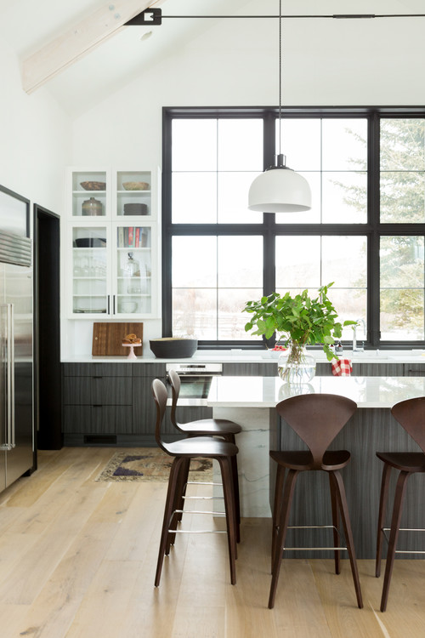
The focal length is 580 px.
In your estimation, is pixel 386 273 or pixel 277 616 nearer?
pixel 277 616

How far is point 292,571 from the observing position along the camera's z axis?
9.42 feet

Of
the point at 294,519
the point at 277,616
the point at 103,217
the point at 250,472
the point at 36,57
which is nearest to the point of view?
the point at 277,616

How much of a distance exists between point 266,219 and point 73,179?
76.7 inches

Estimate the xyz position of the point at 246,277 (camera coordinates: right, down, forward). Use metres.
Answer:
(0.36, -0.43, 6.01)

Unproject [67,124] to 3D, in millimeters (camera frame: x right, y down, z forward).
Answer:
(-1423, -1907, 5707)

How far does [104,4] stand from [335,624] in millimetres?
4389

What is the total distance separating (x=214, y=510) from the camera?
140 inches

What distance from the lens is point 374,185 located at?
5914mm

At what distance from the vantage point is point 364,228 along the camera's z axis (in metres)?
5.94

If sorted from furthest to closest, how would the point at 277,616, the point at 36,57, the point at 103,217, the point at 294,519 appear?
the point at 103,217
the point at 36,57
the point at 294,519
the point at 277,616

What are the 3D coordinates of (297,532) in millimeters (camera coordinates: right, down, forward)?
(440, 1108, 3023)

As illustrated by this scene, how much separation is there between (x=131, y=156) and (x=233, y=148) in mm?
1051

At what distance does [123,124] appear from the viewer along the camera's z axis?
19.3 feet

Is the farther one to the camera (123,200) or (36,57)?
(123,200)

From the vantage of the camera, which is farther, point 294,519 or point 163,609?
point 294,519

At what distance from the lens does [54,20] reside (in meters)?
4.21

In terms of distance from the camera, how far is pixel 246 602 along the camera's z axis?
2533mm

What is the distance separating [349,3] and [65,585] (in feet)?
19.1

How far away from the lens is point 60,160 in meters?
5.47

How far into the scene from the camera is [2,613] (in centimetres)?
244

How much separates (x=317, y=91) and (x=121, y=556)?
188 inches

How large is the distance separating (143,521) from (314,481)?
3.73 feet
